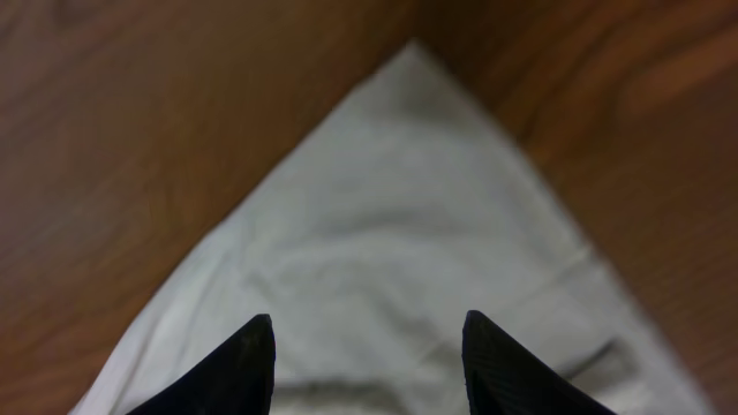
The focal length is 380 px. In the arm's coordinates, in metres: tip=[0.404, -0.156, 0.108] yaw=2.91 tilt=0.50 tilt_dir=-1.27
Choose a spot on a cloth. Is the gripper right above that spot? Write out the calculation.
Cloth: at (400, 229)
Going straight down, the gripper lands at: (422, 269)
Offset right in the image ≈ -0.013 m
Offset up in the image ≈ 0.022 m
Image right, in the arm's axes = (cos(yaw), sin(yaw)) = (cos(2.91), sin(2.91)) = (-0.973, 0.230)
Image up, in the arm's axes = (-sin(yaw), cos(yaw)) = (-0.230, -0.973)
Move = offset right * image right + offset up * image up = -0.013 * (-0.973, 0.230) + 0.022 * (-0.230, -0.973) = (0.008, -0.024) m
Goal = tip + move = (0.404, -0.156) + (0.008, -0.024) = (0.412, -0.180) m
Distance to move = sqrt(0.008^2 + (-0.024)^2) = 0.025 m
Lined up (within 0.02 m)? 0.025 >= 0.02, so no
